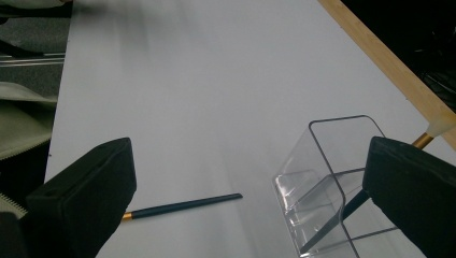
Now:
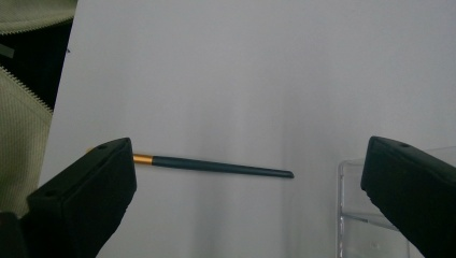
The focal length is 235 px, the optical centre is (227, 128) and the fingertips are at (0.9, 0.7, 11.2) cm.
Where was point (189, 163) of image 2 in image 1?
[161, 209]
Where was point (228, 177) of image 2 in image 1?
[194, 210]
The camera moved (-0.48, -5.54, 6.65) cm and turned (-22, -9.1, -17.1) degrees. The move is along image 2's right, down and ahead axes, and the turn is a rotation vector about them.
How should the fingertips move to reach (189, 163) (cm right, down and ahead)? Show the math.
In image 1: (161, 209)
Lens distortion: small
Corrected for the turn = (161, 209) rotated by (22, 9.1, 17.1) degrees = (195, 100)
Parallax in y = 100 - 163 = -63 px
Pixels from centre = 100 - 128 = -28 px
Depth = (focal length * move down - pixels from centre * move ahead) / parallax = (235 * (-5.54) - (-28) * 6.65) / (-63) = (-1301.9 - (-186.2)) / (-63) = -1115.7 / (-63) = 17.7 cm
Right of the camera = (x - centre x) * depth / focal length = (189 - 227) * 17.7 / 235 = -2.9 cm
Down from the camera = (y - centre y) * depth / focal length = (163 - 128) * 17.7 / 235 = 2.6 cm
Offset = (right, down, depth) - fingertips = (-2.9, 2.6, 17.7) - (0.9, 0.7, 11.2) = (-3.8, 1.9, 6.5) cm
Between the fingers? no
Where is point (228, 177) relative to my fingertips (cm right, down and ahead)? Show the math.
In image 1: (194, 210)
Lens distortion: small
Corrected for the turn = (194, 210) rotated by (22, 9.1, 17.1) degrees = (224, 110)
Parallax in y = 110 - 177 = -67 px
Pixels from centre = 110 - 128 = -18 px
Depth = (focal length * move down - pixels from centre * move ahead) / parallax = (235 * (-5.54) - (-18) * 6.65) / (-67) = (-1301.9 - (-119.7)) / (-67) = -1182.2 / (-67) = 17.6 cm
Right of the camera = (x - centre x) * depth / focal length = (228 - 227) * 17.6 / 235 = 0.1 cm
Down from the camera = (y - centre y) * depth / focal length = (177 - 128) * 17.6 / 235 = 3.7 cm
Offset = (right, down, depth) - fingertips = (0.1, 3.7, 17.6) - (0.9, 0.7, 11.2) = (-0.8, 3.0, 6.4) cm
Between the fingers? no
